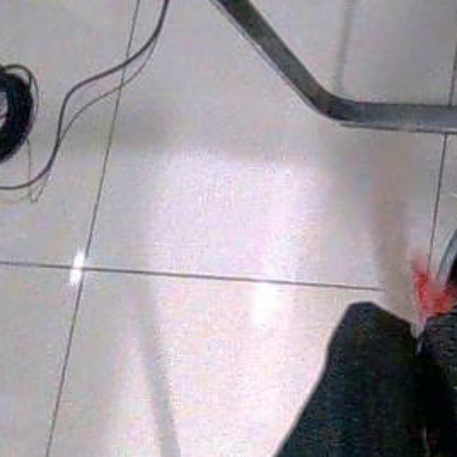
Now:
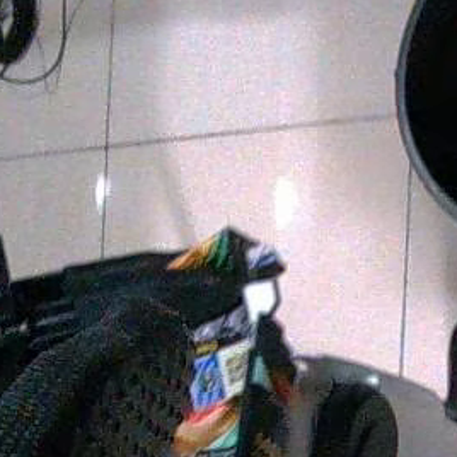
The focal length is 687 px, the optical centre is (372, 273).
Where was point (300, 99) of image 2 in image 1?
[295, 254]
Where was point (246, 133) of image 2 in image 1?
[235, 283]
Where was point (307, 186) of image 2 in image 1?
[296, 354]
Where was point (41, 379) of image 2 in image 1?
on the gripper
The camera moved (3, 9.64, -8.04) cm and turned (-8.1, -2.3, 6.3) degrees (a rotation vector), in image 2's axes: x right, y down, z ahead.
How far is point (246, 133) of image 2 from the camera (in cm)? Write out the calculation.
Match in image 1: (235, 283)
Lens distortion: small
With the camera's turn undone = (235, 283) rotated by (8.1, 2.3, -6.3) degrees = (259, 199)
Parallax in y = 199 - 133 = 66 px
Pixels from centre = 199 - 273 = -74 px
Depth = (focal length × move down - pixels from centre × move ahead) / parallax = (687 × 9.64 - (-74) × (-8.04)) / 66 = (6622.68 - 594.96) / 66 = 6027.72 / 66 = 91.3 cm
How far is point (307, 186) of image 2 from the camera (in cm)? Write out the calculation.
Match in image 1: (296, 354)
Lens distortion: small
With the camera's turn undone = (296, 354) rotated by (8.1, 2.3, -6.3) degrees = (328, 263)
Parallax in y = 263 - 186 = 77 px
Pixels from centre = 263 - 273 = -10 px
Depth = (focal length × move down - pixels from centre × move ahead) / parallax = (687 × 9.64 - (-10) × (-8.04)) / 77 = (6622.68 - 80.4) / 77 = 6542.28 / 77 = 85.0 cm
